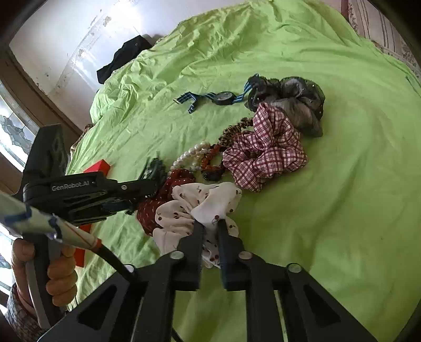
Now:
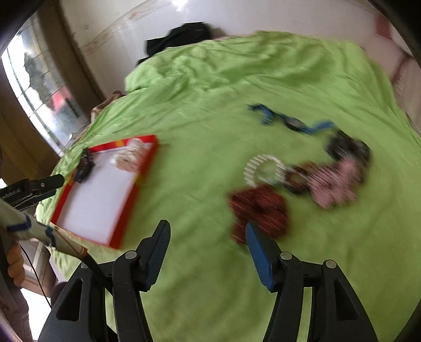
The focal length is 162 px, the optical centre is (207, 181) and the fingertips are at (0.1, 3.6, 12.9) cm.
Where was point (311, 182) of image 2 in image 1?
[224, 160]
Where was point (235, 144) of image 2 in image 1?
[159, 144]
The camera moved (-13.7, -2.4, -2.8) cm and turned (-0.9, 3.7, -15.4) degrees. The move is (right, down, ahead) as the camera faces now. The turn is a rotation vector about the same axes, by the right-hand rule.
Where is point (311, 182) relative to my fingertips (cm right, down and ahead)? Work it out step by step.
Same point in image 1: (224, 160)
Lens distortion: too large to triangulate
Depth by eye ≈ 19.9 cm
Right of the camera ≈ 14.9 cm
Down from the camera ≈ 0.2 cm
Offset = (right, down, depth) − fingertips = (14.9, 0.2, 19.9) − (0.1, 3.6, 12.9) = (14.8, -3.4, 7.0) cm
If I closed now, would that point be between the fingertips? no
